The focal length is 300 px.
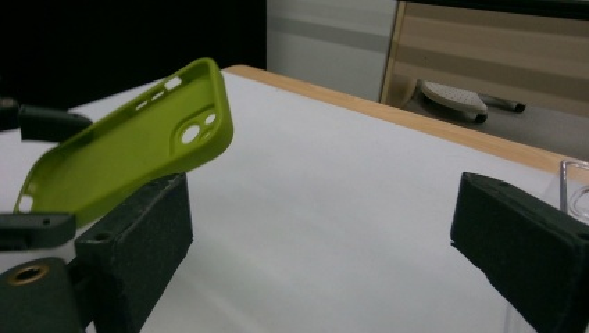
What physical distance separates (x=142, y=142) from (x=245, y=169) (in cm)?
16.4

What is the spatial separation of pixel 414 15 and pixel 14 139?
137.1 cm

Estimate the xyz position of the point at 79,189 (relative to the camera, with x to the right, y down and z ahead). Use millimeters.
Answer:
(-132, 15, 185)

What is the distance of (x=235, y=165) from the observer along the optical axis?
34.7 centimetres

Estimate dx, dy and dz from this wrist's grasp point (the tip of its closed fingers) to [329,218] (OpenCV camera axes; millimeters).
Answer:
(25, 43, 170)

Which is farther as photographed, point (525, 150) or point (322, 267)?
point (525, 150)

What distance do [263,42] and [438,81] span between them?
84.4cm

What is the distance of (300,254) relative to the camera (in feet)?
0.815

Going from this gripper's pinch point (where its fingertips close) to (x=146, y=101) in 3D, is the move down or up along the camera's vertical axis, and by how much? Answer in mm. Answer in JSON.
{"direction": "up", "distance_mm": 49}

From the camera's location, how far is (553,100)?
3.700 feet

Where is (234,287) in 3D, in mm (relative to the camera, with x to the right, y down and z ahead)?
(-44, 91, 223)

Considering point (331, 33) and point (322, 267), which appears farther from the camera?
point (331, 33)

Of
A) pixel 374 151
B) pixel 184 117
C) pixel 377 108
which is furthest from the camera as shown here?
pixel 377 108

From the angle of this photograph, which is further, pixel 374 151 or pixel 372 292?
pixel 374 151

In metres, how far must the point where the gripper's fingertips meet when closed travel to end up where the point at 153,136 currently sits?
0.118

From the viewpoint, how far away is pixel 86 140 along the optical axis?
0.210 metres

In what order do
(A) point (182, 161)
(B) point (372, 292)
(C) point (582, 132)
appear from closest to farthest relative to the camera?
(A) point (182, 161) < (B) point (372, 292) < (C) point (582, 132)

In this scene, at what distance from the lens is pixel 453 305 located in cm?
21.5

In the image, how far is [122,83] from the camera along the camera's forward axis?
1189 mm

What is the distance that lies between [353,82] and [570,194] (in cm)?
142.1

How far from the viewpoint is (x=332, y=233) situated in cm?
26.7

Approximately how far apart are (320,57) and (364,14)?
322mm

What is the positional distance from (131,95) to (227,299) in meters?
0.415

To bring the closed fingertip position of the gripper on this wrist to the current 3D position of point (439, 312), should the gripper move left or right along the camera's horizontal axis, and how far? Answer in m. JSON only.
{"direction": "right", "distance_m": 0.094}

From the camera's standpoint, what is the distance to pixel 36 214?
15.2 cm

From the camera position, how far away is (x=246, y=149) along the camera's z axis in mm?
373

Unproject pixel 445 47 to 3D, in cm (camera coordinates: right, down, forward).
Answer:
(63.5, -49.6, 125.7)
